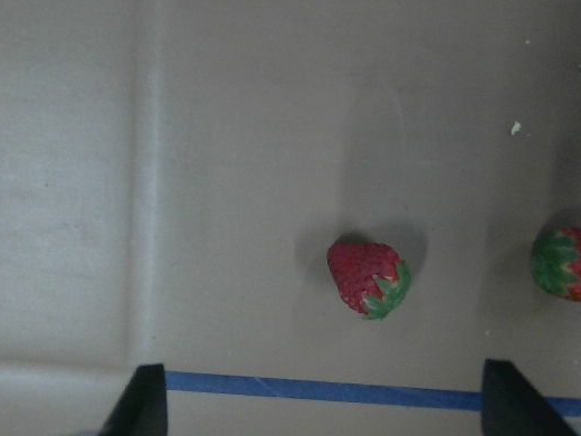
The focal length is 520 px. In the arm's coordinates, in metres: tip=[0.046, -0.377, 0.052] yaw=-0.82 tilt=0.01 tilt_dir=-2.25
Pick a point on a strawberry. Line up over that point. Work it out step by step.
Strawberry: at (371, 276)
Spot straight below the gripper: (309, 289)
Offset right in the picture ≈ 0.025 m
Offset up in the picture ≈ 0.014 m
Picture right, in the arm's axes = (cos(yaw), sin(yaw)) = (cos(-0.82), sin(-0.82)) = (0.682, -0.731)
Picture up, in the arm's axes = (-sin(yaw), cos(yaw)) = (0.731, 0.682)
Move = offset right × picture right + offset up × picture up = 0.025 × (0.682, -0.731) + 0.014 × (0.731, 0.682) = (0.027, -0.009) m
Goal = tip + move = (0.046, -0.377) + (0.027, -0.009) = (0.073, -0.386) m
Distance to move = √(0.027² + (-0.009)²) = 0.028 m
Lined up to begin with (within 0.02 m)? 0.028 ≥ 0.02, so no
